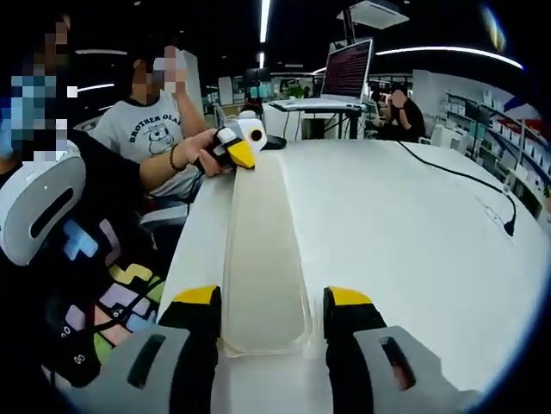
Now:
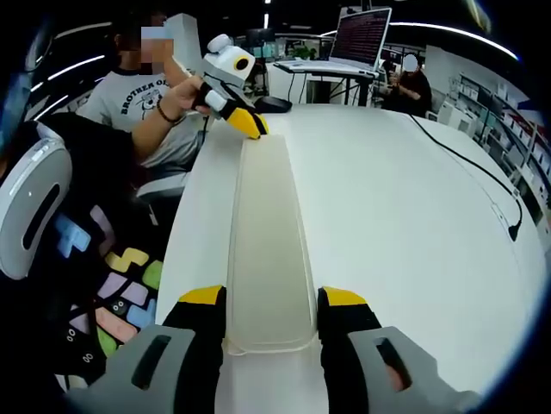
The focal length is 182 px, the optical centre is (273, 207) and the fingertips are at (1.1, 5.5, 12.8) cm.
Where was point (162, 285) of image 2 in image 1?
[162, 298]
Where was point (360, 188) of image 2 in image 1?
[351, 209]
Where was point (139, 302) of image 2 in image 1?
[141, 312]
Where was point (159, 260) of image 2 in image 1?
[162, 278]
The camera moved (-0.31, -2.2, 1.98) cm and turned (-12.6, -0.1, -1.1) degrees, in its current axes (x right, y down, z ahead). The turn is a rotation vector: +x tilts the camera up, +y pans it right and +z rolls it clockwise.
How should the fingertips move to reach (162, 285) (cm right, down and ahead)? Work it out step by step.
Same point in image 1: (162, 298)
Lens distortion: large, but it has little effect on this depth
With the camera's turn undone = (162, 298) rotated by (12.6, 0.1, 1.1) degrees = (170, 250)
Disparity in y = 250 - 285 = -35 px
Pixels from centre = 250 - 207 = 43 px
Depth = (focal length × move down - pixels from centre × move ahead) / disparity = (182 × (-2.2) - 43 × 1.98) / (-35) = (-400.4 - 85.14) / (-35) = -485.54 / (-35) = 13.9 cm
Right of the camera ≈ -10.7 cm
Down from the camera ≈ 7.6 cm
From the fingertips = (right, down, depth) - fingertips = (-10.7, 7.6, 13.9) - (1.1, 5.5, 12.8) = (-11.8, 2.1, 1.1) cm
Is that point where the fingertips would close? no
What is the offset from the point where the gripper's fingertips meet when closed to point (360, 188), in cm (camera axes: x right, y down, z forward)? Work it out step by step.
Same point in image 1: (351, 209)
Lens distortion: too large to triangulate
Estimated depth ≈ 20.6 cm
Right of the camera ≈ 10.8 cm
Down from the camera ≈ -2.3 cm
From the fingertips = (right, down, depth) - fingertips = (10.8, -2.3, 20.6) - (1.1, 5.5, 12.8) = (9.7, -7.8, 7.8) cm
Is that point where the fingertips would close? no
